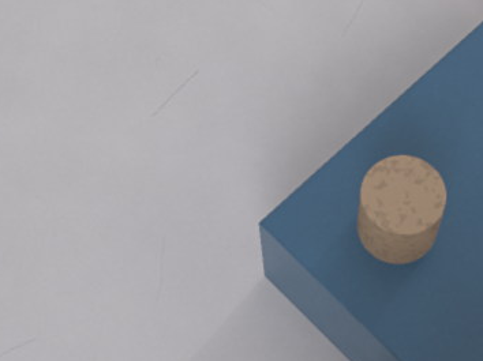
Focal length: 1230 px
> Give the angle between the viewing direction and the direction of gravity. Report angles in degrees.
22°
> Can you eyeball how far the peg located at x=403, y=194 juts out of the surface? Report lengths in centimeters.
2.2 cm
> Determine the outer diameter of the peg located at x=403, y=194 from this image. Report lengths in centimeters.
2.1 cm
